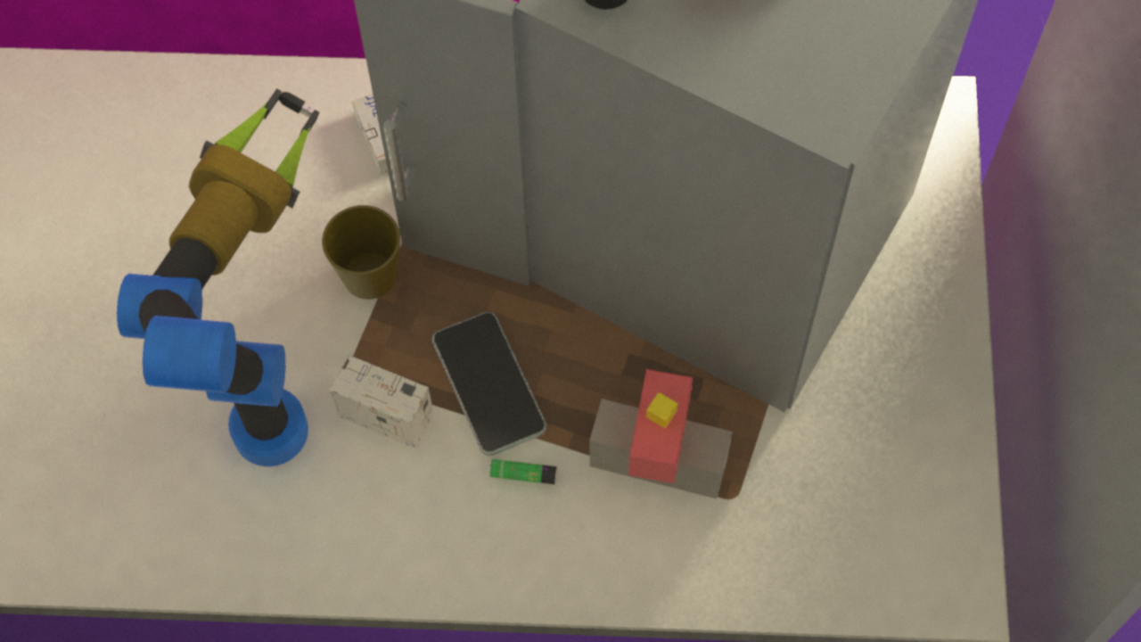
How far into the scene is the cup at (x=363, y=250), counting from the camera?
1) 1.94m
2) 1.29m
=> 1
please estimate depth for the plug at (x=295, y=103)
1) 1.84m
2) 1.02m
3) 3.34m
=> 1
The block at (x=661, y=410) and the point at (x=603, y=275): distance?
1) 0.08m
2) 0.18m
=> 2
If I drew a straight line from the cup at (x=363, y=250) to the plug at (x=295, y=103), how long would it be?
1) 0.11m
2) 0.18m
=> 2
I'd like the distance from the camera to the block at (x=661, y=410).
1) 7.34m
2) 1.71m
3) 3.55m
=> 2
